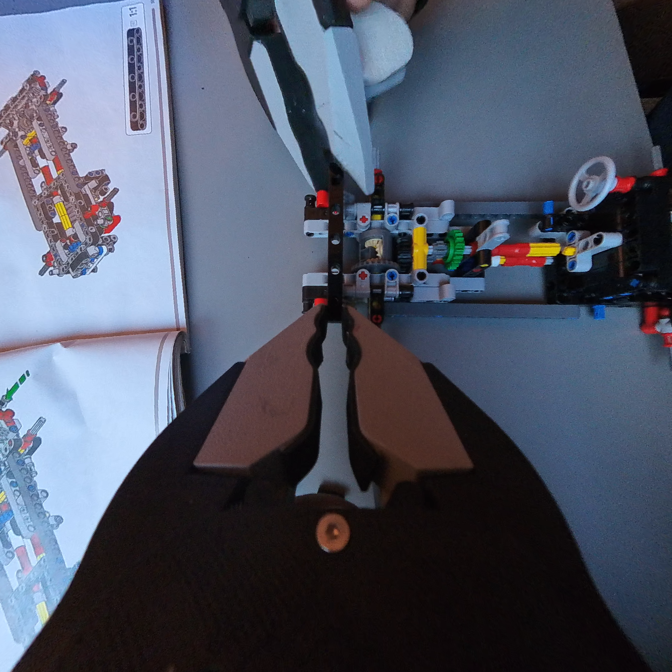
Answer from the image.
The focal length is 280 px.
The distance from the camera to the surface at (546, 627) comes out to 0.040m.
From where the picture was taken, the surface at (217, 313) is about 0.181m away.
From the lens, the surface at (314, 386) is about 0.088m away.
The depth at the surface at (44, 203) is 0.187m.
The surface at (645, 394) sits 0.170m from the camera.
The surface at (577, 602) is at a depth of 0.045m.
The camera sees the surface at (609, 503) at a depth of 0.162m.
